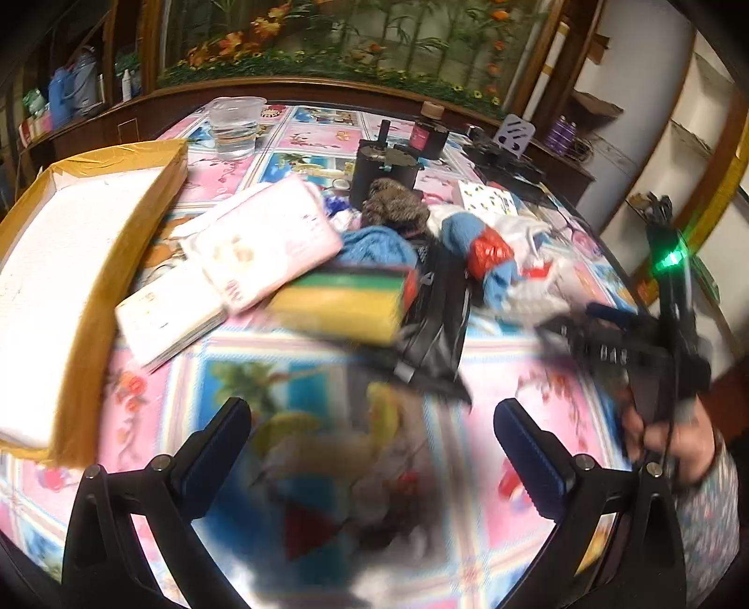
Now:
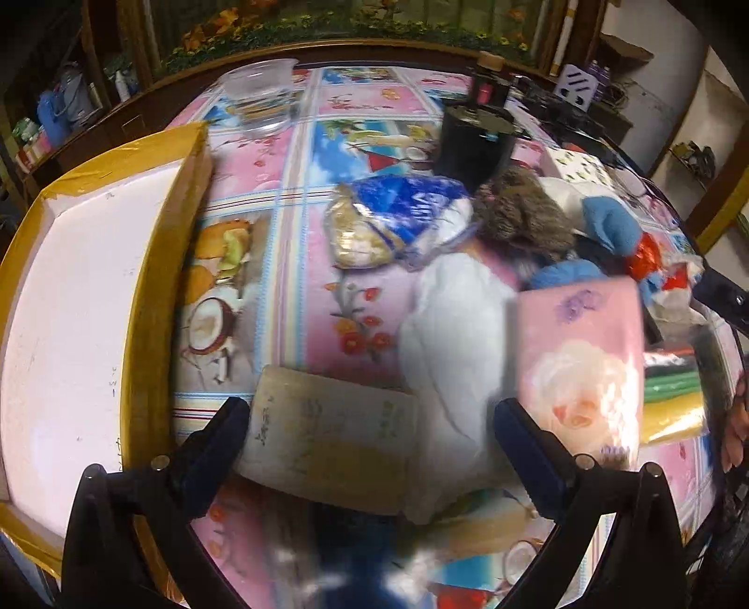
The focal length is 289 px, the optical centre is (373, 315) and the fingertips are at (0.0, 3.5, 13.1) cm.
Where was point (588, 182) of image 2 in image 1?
[488, 212]
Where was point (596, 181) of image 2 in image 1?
[498, 211]
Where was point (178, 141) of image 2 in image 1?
[165, 151]
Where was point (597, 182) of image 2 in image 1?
[498, 212]
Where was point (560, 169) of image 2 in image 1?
[465, 199]
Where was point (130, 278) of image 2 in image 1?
[107, 243]
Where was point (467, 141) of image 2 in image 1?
[367, 172]
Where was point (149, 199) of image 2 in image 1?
[133, 193]
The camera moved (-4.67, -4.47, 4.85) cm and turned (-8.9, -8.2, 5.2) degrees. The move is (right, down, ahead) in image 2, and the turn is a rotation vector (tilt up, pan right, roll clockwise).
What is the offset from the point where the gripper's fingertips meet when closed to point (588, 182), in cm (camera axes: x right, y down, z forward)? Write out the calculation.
Same point in image 1: (488, 212)
Lens distortion: too large to triangulate
Estimated depth ≈ 17.7 cm
Right of the camera ≈ 18.5 cm
Down from the camera ≈ -11.4 cm
Offset = (right, down, depth) - fingertips = (18.5, -11.4, 17.7) - (0.0, 3.5, 13.1) = (18.5, -14.9, 4.6) cm
Between the fingers? no
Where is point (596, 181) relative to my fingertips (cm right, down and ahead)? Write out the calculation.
Same point in image 1: (498, 211)
Lens distortion: too large to triangulate
Estimated depth ≈ 18.7 cm
Right of the camera ≈ 20.9 cm
Down from the camera ≈ -12.5 cm
Offset = (right, down, depth) - fingertips = (20.9, -12.5, 18.7) - (0.0, 3.5, 13.1) = (20.9, -16.0, 5.6) cm
Between the fingers? no
